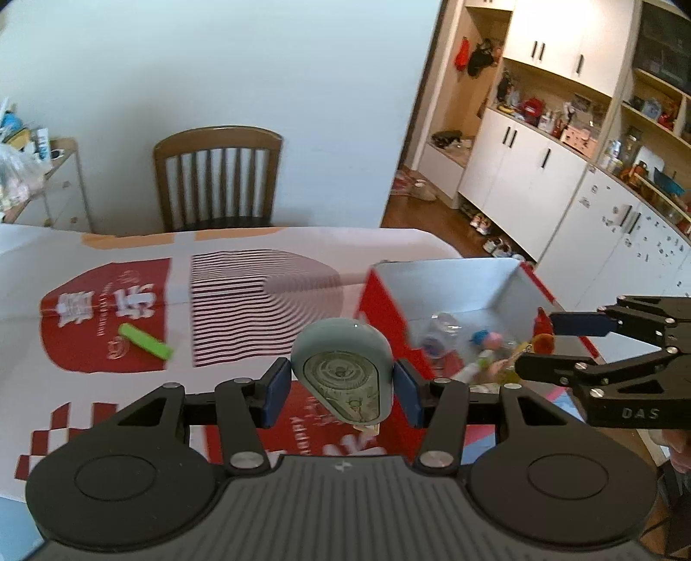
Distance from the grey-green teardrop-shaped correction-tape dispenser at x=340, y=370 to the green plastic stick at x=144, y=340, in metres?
0.31 m
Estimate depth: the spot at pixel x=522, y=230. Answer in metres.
2.03 m
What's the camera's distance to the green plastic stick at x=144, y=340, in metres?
0.34 m
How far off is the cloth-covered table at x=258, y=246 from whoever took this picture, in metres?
0.54 m
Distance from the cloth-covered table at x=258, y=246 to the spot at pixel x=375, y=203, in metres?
1.01 m
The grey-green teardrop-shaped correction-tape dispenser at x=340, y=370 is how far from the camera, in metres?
0.14 m
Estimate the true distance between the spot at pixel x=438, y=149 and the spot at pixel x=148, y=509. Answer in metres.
3.16 m
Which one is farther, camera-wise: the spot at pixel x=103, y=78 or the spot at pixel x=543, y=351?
The spot at pixel x=103, y=78
